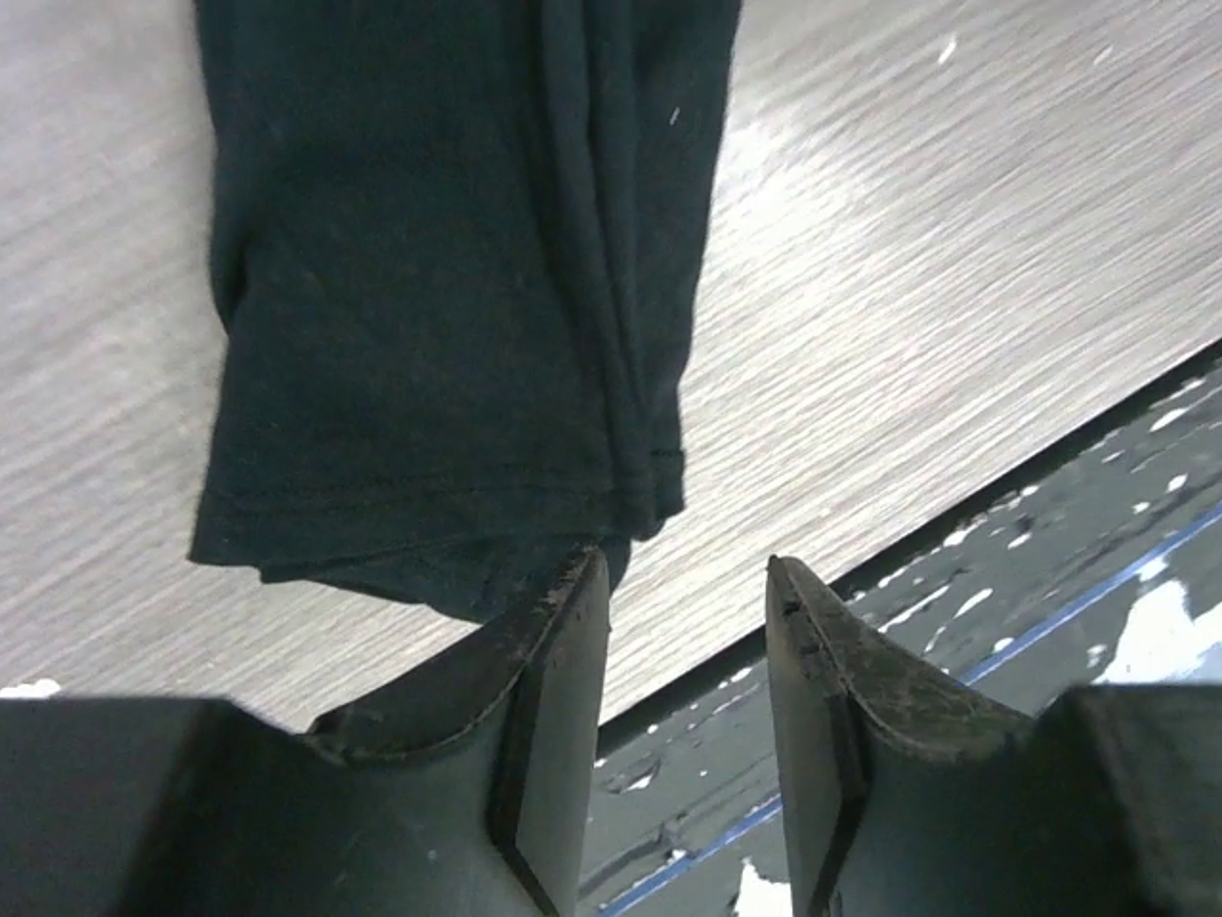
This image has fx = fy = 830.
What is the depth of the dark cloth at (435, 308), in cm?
18.6
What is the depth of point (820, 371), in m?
0.230
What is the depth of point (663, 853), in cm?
28.0
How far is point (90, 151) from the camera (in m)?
0.156
